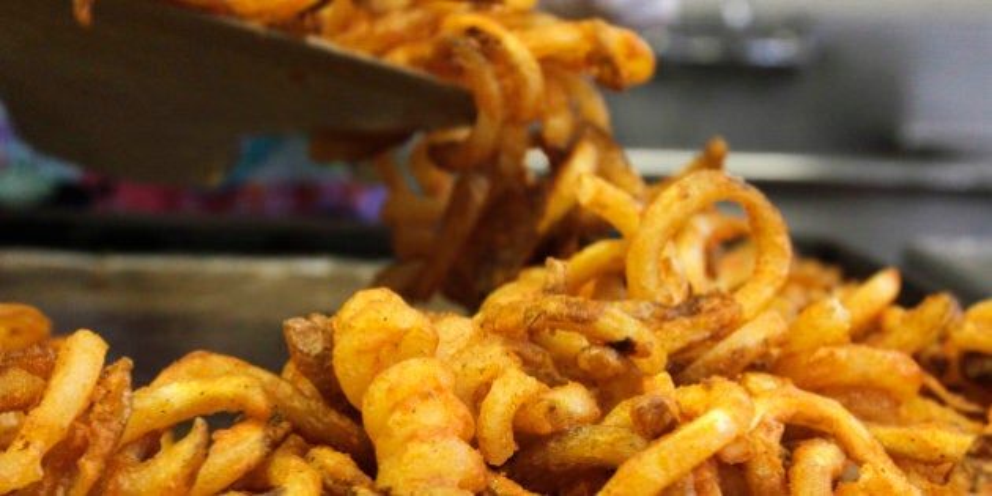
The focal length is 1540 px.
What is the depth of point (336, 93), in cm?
47.6
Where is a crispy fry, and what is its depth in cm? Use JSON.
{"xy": [677, 213], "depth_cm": 38.7}
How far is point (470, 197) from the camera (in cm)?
50.2
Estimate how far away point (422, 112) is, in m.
0.494
